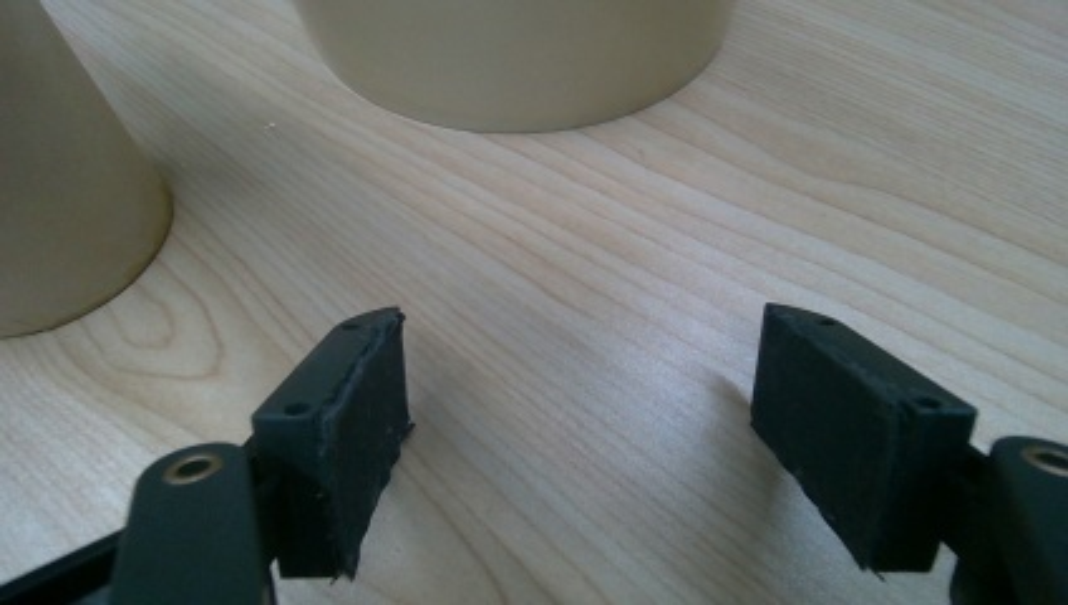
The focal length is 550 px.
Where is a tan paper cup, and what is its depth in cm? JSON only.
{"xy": [499, 66], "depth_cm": 12.6}
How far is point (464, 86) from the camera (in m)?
0.132
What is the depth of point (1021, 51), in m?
0.158
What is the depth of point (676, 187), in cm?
13.3
